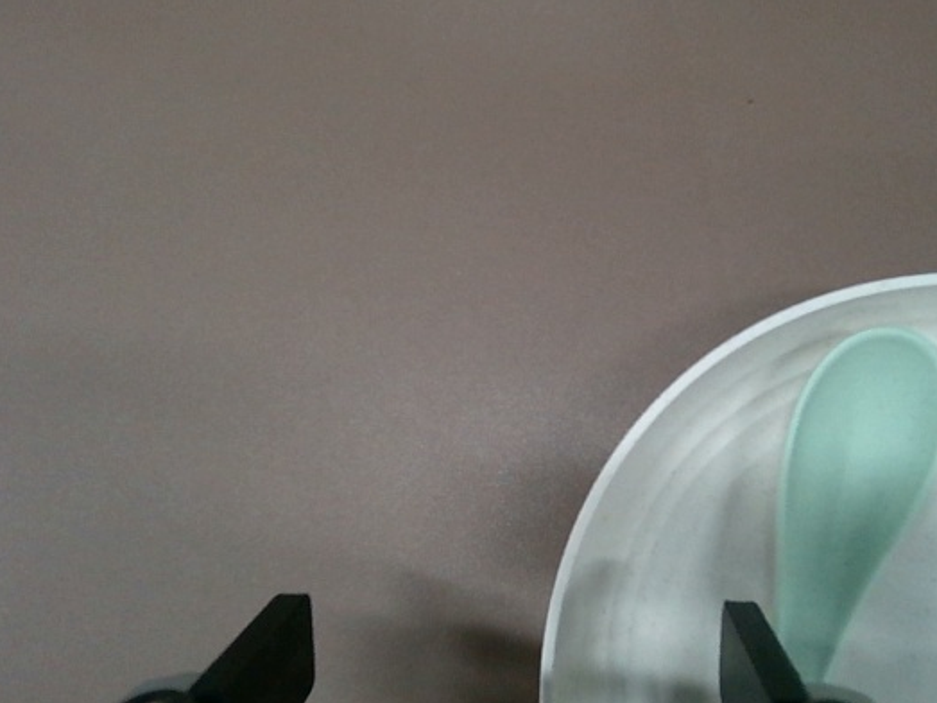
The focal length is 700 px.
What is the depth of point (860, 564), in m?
0.18
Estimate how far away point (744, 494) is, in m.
0.19
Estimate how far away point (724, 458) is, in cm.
19.2
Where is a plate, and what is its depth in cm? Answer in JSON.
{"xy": [672, 538], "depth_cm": 19.1}
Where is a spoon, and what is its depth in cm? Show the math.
Location: (868, 440)
Endpoints: (784, 471), (903, 525)
Size in pixels = sqrt((903 - 784)^2 + (525 - 471)^2) = 131 px
True size: about 3.4 cm
Distance from the camera = focal length * true size / size in pixels = 700 * 3.4 / 131 = 18.2 cm
